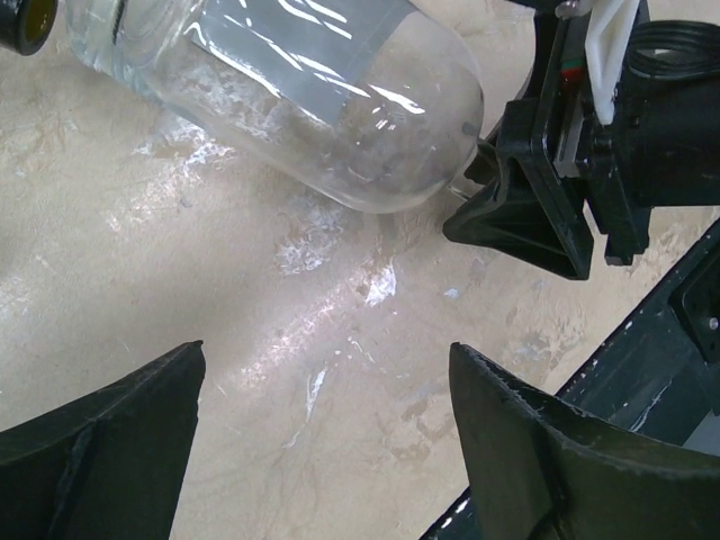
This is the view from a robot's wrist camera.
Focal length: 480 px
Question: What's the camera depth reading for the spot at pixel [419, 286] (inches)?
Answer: 11.4

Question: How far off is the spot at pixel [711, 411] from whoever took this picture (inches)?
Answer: 15.4

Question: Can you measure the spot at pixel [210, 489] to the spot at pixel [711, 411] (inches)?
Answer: 15.4

